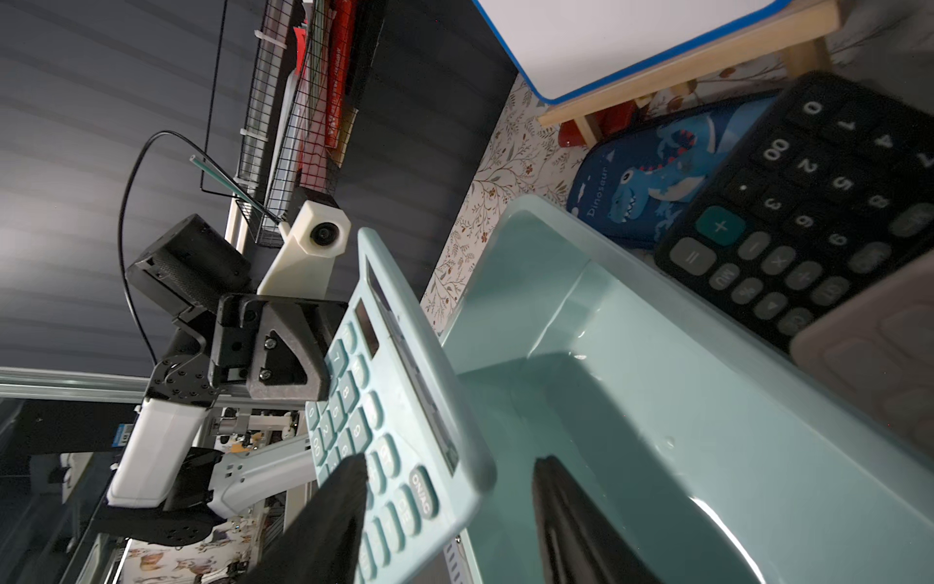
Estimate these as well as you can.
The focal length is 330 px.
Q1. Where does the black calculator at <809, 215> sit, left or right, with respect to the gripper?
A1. That's right.

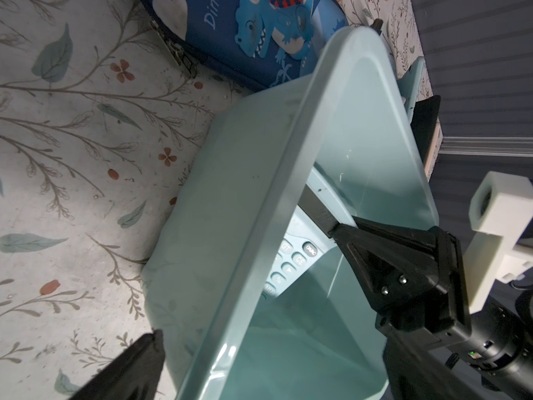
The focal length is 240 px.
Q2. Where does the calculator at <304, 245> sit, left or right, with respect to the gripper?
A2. That's right.

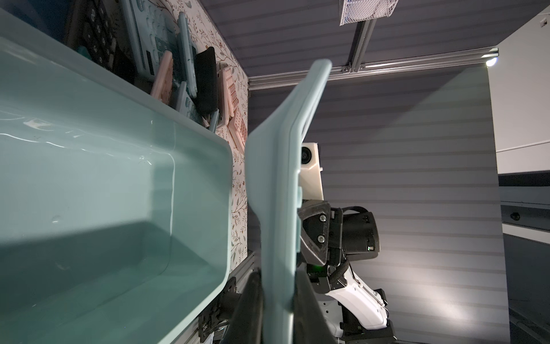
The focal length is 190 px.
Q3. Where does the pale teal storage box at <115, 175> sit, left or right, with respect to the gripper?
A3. That's left.

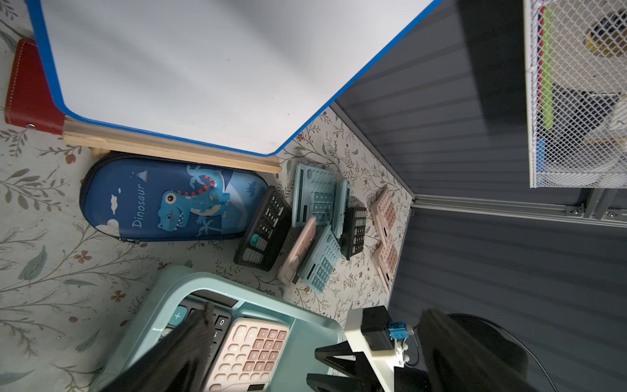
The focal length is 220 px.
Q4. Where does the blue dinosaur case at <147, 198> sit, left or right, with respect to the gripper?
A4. That's left.

